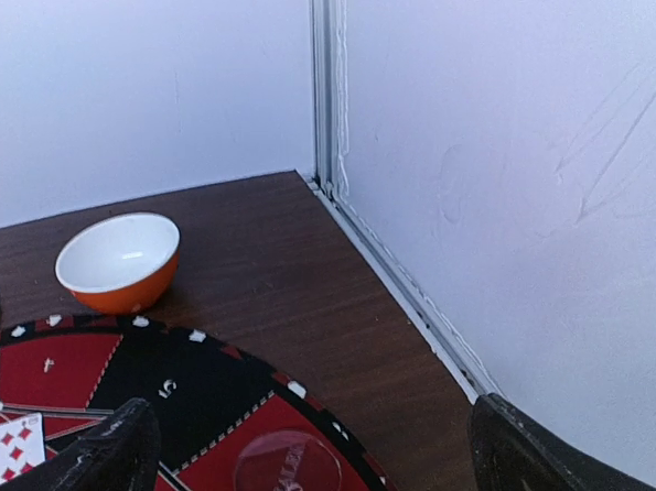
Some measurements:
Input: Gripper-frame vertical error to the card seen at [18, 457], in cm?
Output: It's 12.7 cm down in the gripper's frame.
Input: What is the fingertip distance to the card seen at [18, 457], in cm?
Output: Roughly 23.9 cm.
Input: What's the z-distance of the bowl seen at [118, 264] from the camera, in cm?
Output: I'd say 33.0 cm.
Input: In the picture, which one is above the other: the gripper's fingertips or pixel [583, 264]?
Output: In the picture, pixel [583, 264] is above the gripper's fingertips.
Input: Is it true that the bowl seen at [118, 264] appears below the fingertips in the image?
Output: No.
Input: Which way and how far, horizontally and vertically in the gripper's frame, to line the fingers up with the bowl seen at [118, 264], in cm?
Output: Go 18.5 cm left and 8.0 cm down.
